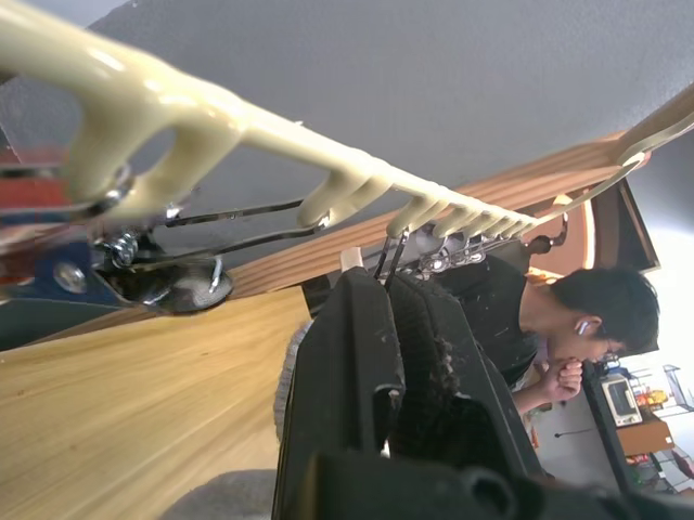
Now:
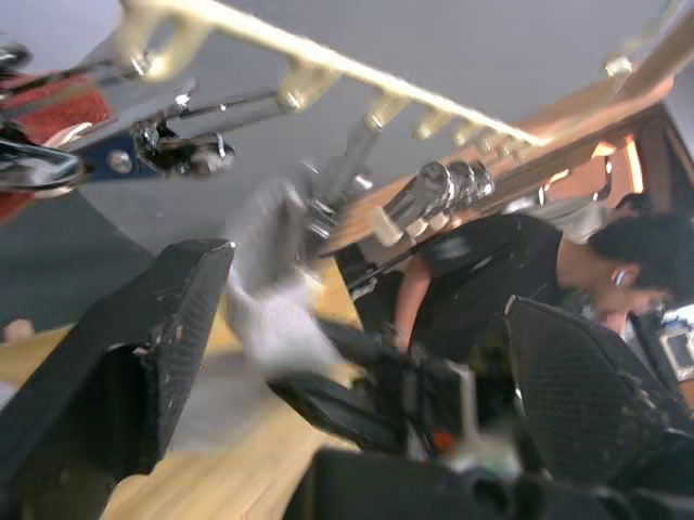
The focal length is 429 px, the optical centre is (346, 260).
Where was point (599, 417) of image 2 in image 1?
on the gripper
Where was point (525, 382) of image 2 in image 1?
on the gripper
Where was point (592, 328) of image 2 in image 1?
on the gripper
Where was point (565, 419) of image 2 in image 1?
on the gripper
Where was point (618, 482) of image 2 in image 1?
on the gripper
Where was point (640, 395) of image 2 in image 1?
on the gripper
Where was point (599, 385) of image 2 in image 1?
on the gripper
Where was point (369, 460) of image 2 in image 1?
on the gripper
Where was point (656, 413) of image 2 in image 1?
on the gripper
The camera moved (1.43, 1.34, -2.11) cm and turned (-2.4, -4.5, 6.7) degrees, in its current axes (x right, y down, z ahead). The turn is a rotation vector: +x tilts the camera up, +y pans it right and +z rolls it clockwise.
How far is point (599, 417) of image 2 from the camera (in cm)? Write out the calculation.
In image 1: it moves with the camera, so can't triangulate
Depth ≈ 7.3 cm
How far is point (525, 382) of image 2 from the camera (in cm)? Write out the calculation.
In image 1: it moves with the camera, so can't triangulate
Depth ≈ 9.9 cm
